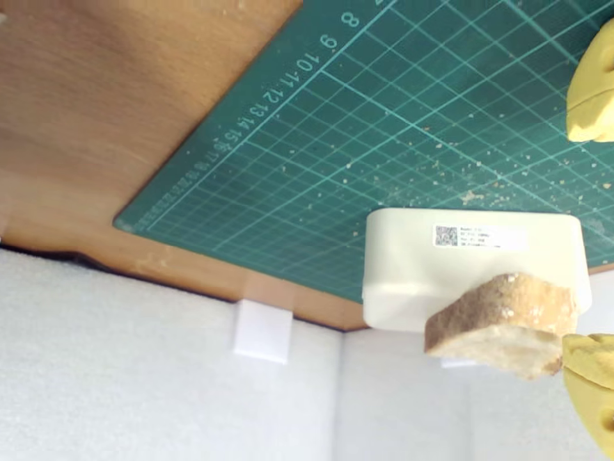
Could you estimate how far the block at (426, 268) is from the camera? (Unit: inches) Roughly is fine.
Answer: 12
Could you estimate how far the spot at (267, 156) is from the camera? (Unit: inches) Roughly is fine.
Answer: 11
Could you estimate how far the spot at (191, 397) is from the camera? (Unit: inches) Roughly is fine.
Answer: 20
Could you estimate how far the spot at (48, 215) is from the camera? (Unit: inches) Roughly is fine.
Answer: 16
Could you estimate how far the spot at (258, 205) is from the camera? (Unit: inches) Roughly is fine.
Answer: 13
Could you estimate how far the spot at (444, 240) is from the camera? (Unit: inches) Roughly is fine.
Answer: 12
Tell which is farther away: the spot at (275, 342) or the spot at (90, 30).
Answer: spot at (275, 342)
Quick check: how far is the spot at (90, 30) from the block at (426, 268)? (Unit: inches) Roughly is fine.
Answer: 9
